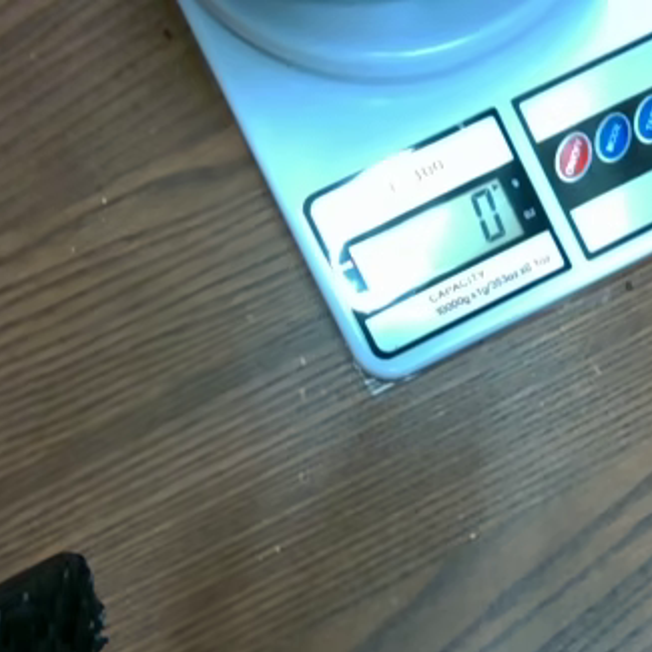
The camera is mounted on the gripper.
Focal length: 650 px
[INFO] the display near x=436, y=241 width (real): 2.1 centimeters
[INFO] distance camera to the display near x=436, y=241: 20.3 centimeters
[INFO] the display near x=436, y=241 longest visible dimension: 5.6 centimeters
